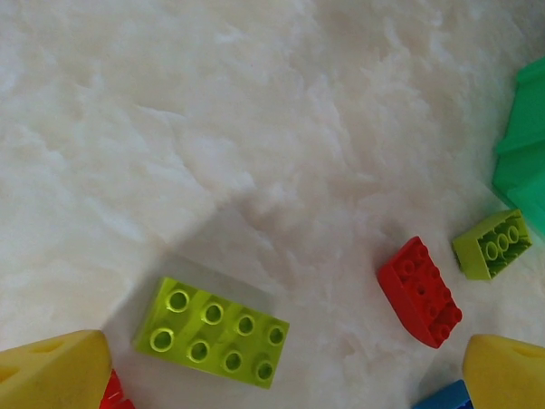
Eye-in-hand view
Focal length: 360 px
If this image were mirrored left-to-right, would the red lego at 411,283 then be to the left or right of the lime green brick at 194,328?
Left
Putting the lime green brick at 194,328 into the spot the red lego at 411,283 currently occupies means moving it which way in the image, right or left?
Right
